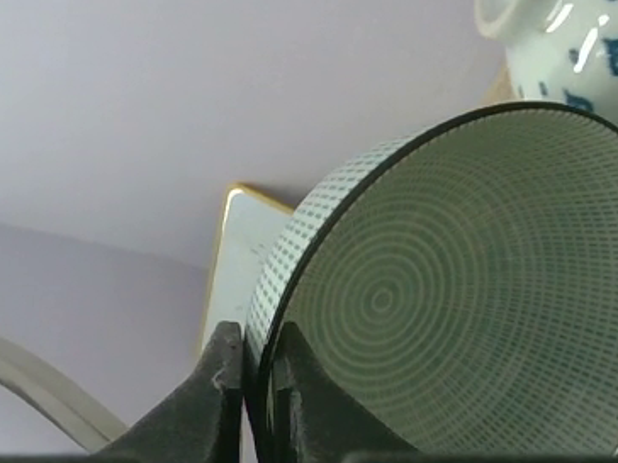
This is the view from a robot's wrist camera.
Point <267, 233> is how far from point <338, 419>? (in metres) 0.665
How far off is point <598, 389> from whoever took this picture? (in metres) 0.171
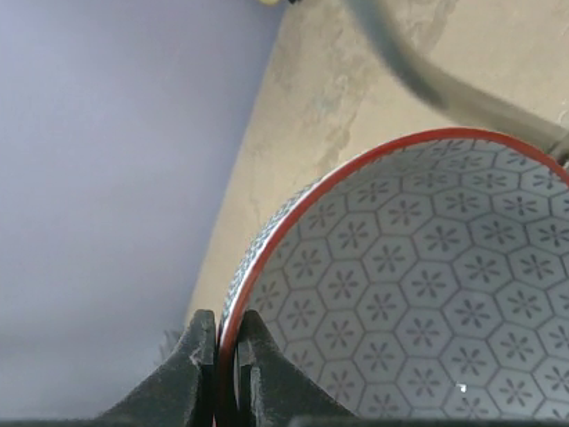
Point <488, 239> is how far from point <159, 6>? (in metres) 0.684
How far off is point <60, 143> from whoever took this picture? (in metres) 0.740
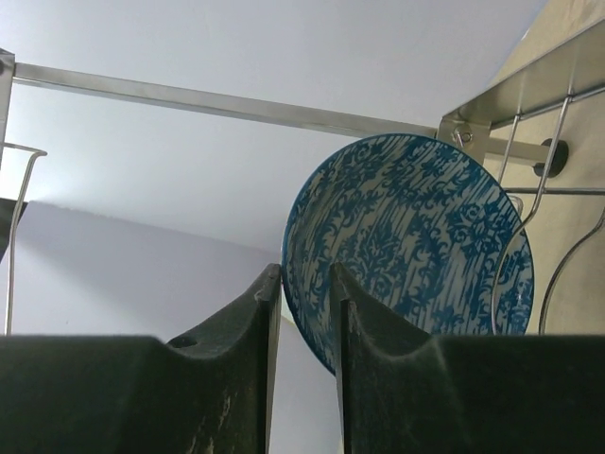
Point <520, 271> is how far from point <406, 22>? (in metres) 0.260
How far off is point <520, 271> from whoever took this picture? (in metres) 0.163
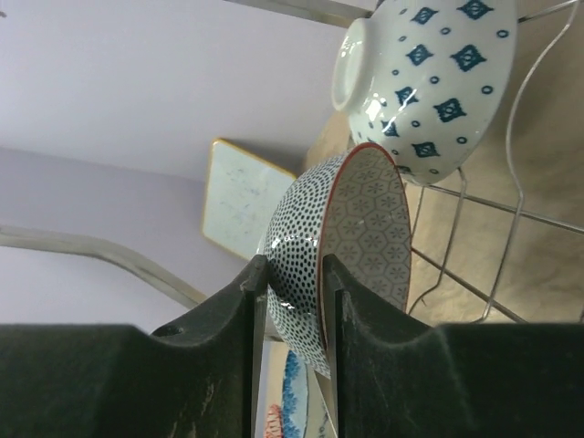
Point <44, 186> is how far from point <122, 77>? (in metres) 0.464
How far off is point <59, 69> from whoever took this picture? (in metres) 0.589
